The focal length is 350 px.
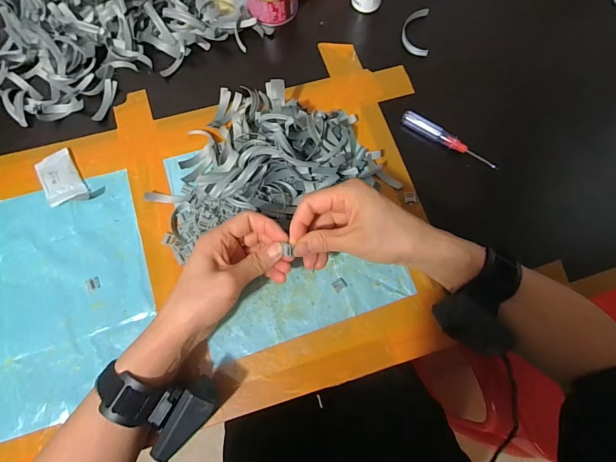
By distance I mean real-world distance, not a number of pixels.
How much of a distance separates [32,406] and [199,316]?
0.670 ft

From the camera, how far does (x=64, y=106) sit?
0.42 m

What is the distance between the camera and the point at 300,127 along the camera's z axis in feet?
1.22

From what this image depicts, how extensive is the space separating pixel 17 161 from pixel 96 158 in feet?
0.32

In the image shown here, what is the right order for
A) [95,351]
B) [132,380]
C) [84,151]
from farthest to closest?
[84,151] → [95,351] → [132,380]

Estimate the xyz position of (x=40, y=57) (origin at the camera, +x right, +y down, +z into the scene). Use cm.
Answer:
(-33.0, -21.4, 43.3)

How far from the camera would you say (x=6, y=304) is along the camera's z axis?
0.36 metres

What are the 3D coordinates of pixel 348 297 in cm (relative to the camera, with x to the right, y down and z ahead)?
(4.3, 6.9, 36.4)

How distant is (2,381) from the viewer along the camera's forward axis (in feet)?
1.12

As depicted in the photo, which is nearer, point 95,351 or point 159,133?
point 95,351

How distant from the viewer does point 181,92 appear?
437mm

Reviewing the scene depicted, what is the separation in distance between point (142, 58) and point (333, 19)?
0.26 meters

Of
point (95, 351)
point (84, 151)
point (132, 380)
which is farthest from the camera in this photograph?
point (84, 151)

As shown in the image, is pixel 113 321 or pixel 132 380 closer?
pixel 132 380

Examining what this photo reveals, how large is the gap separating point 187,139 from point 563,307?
42.3 cm

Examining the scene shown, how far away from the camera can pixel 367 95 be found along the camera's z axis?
0.42 metres

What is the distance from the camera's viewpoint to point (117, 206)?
39.1 centimetres

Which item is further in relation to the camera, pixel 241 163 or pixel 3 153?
pixel 3 153

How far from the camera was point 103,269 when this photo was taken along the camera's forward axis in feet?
1.21

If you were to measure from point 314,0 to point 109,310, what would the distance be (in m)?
0.46

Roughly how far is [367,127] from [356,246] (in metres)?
0.18

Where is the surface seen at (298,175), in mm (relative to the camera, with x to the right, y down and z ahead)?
(-10, -61, 379)

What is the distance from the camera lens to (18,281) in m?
0.37
